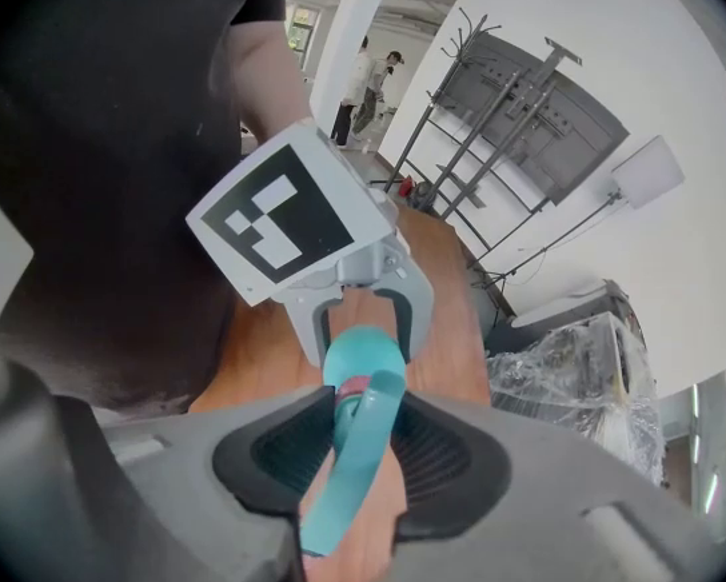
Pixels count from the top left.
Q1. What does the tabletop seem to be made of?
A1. Wood, or something wood-like

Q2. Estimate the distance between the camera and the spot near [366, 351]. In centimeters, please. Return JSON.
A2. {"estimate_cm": 15.7}

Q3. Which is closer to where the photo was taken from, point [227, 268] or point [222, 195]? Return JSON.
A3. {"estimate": "point [222, 195]"}

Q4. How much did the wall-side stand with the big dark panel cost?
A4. The photo doesn't show what the stand cost, so I can't tell.

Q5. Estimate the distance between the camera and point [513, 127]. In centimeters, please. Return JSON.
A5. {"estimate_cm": 80.8}

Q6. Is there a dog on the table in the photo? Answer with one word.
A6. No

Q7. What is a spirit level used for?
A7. It is used to check whether a surface is perfectly horizontal or vertical.

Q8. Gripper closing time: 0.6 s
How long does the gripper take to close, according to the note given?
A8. 0.6 s

